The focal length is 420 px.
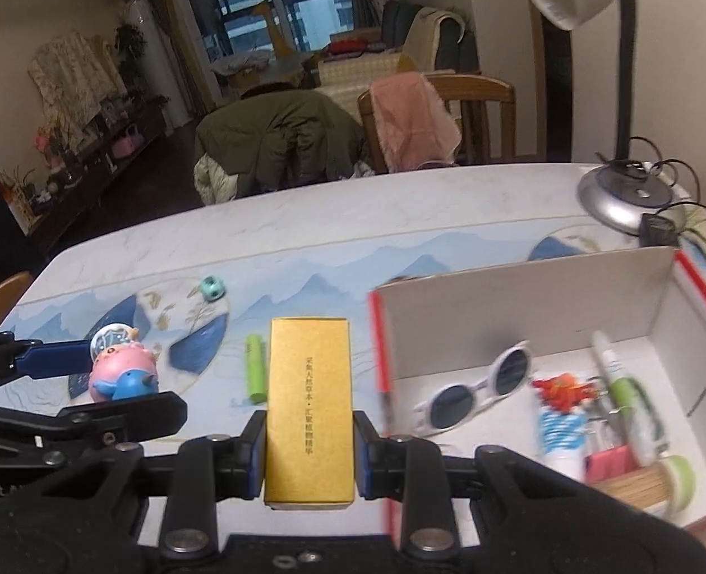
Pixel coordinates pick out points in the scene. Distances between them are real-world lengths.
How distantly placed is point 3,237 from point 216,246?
228.9 cm

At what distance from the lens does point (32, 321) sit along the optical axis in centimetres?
58.4

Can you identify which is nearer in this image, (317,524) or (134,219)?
(317,524)

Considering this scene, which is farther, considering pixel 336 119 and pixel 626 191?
pixel 336 119

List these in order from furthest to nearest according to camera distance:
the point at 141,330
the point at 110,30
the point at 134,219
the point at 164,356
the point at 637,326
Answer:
the point at 110,30
the point at 134,219
the point at 141,330
the point at 164,356
the point at 637,326

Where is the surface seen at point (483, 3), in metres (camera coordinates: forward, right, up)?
(1.609, 0.656, 1.368)

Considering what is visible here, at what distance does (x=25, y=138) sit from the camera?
2.36m

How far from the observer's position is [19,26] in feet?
6.96

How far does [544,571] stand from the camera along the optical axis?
0.04m

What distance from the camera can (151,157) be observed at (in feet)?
12.70

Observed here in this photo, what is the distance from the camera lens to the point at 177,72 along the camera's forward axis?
4128mm

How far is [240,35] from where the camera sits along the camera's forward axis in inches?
162.82

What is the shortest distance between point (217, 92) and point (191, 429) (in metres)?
4.94

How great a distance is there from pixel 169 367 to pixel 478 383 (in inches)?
13.11

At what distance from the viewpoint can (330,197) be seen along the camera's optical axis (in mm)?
664

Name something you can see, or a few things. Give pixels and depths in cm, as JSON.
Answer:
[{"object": "yellow carton", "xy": [309, 405], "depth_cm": 12.9}, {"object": "teal dice-like block", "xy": [212, 289], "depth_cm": 50.8}, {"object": "green tube", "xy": [255, 369], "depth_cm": 39.5}, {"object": "box", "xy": [516, 299], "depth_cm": 31.9}, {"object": "blue-patterned table", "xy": [320, 232], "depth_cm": 59.1}]

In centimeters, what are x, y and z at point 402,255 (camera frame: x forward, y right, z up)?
(51.6, 6.2, 3.9)

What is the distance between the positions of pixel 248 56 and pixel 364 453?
142.22 inches
